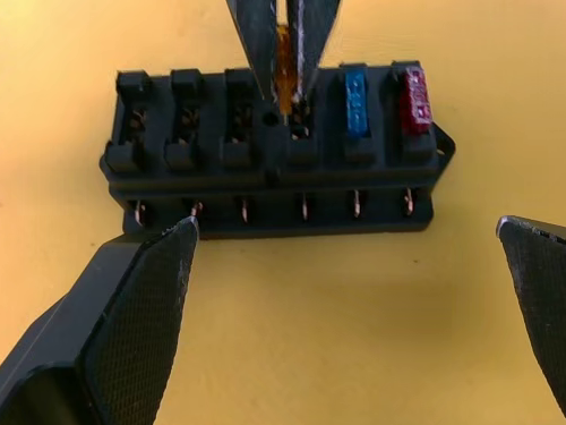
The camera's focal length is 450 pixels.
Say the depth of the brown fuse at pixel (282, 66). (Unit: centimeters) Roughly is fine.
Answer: about 10 cm
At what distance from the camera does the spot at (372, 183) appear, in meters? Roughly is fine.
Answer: about 0.12 m
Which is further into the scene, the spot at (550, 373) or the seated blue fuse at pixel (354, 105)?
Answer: the seated blue fuse at pixel (354, 105)
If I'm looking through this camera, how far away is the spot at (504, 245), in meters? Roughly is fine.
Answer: about 0.10 m
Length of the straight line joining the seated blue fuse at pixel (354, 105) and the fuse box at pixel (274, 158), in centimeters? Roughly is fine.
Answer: about 3 cm
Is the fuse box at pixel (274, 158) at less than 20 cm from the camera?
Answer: yes
